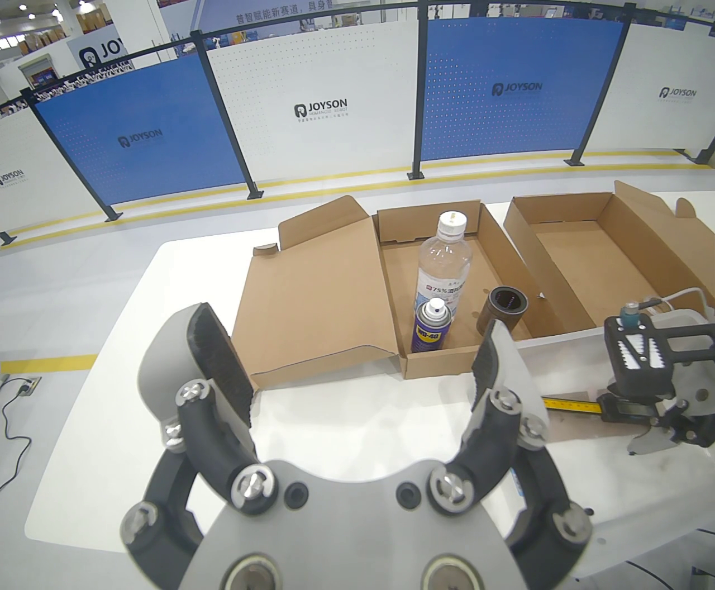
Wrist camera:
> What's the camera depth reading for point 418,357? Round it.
33 cm.
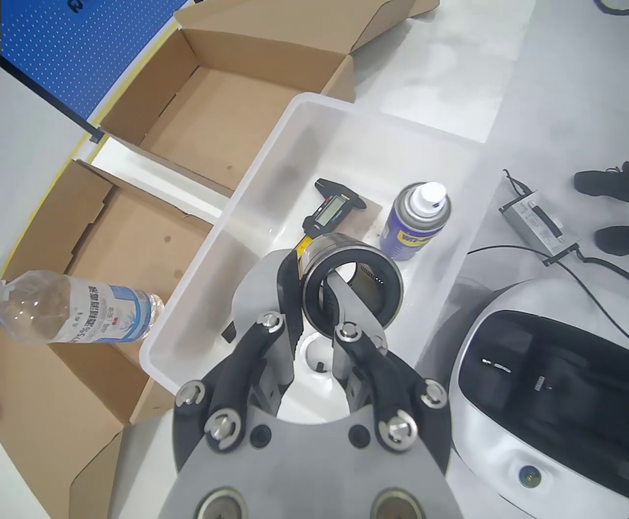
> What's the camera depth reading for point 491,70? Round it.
30 cm.
